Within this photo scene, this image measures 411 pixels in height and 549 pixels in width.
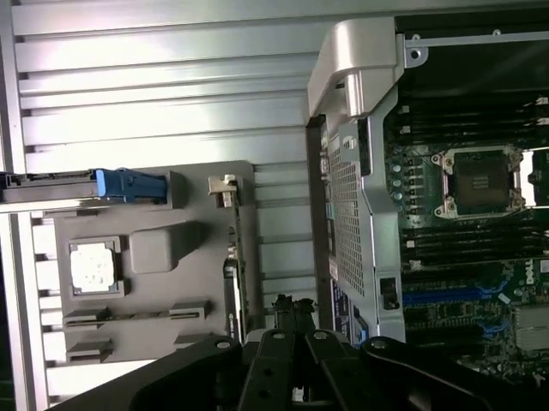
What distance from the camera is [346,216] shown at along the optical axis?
0.269 meters

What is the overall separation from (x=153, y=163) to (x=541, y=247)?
16.77 inches

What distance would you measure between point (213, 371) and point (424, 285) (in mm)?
315

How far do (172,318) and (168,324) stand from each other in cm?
2.8

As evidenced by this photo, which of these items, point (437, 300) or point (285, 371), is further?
point (437, 300)

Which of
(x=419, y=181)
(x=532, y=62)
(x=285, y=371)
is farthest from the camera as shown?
(x=419, y=181)

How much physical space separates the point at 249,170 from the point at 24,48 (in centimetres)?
28.1

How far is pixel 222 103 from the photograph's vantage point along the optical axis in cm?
36.6

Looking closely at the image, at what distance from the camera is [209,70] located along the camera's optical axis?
0.365 meters

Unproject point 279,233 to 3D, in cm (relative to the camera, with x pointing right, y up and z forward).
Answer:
(0.6, -2.6, 37.1)

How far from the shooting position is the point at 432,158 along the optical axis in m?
0.353

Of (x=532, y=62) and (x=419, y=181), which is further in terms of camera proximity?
(x=419, y=181)

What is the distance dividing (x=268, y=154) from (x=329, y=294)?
6.46 inches

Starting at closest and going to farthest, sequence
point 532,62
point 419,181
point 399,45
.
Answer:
point 399,45 < point 532,62 < point 419,181

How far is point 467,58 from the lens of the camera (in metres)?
0.236

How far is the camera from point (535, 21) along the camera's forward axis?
0.670ft

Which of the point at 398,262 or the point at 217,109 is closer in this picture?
the point at 398,262

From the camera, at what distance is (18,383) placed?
1.218 ft

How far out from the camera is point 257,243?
368mm

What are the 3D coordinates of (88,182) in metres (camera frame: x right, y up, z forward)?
(-0.118, 0.017, 0.214)

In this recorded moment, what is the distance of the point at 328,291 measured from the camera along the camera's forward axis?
359 millimetres

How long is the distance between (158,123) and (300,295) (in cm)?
24.5

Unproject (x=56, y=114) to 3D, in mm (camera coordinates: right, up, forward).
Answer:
(-239, 105, 367)
